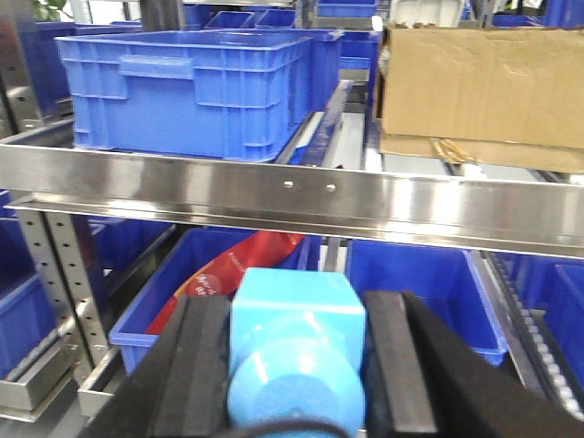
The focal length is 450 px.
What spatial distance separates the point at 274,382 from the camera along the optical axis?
0.279ft

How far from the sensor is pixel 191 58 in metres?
0.614

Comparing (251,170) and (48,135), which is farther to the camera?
(48,135)

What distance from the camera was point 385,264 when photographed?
124.3 cm

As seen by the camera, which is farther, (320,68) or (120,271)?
(120,271)

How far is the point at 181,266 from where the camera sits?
3.881ft

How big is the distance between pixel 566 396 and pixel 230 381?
0.974 m

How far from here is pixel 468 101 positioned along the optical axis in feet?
2.154

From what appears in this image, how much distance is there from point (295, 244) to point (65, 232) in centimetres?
53.1

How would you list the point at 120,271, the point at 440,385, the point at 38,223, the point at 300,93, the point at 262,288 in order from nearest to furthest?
the point at 440,385 → the point at 262,288 → the point at 300,93 → the point at 38,223 → the point at 120,271

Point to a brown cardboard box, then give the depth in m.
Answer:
[486,89], 0.644 m

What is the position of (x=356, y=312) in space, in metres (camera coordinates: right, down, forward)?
(0.014, 0.020, 0.100)

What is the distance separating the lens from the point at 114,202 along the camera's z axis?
2.211 ft

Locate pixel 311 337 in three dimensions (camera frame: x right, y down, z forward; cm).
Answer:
(0.4, 2.4, 9.4)

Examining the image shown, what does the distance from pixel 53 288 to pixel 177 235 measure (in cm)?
62.1

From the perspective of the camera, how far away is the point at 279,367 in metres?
0.087

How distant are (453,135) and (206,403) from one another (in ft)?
2.206

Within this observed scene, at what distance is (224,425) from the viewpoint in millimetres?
83
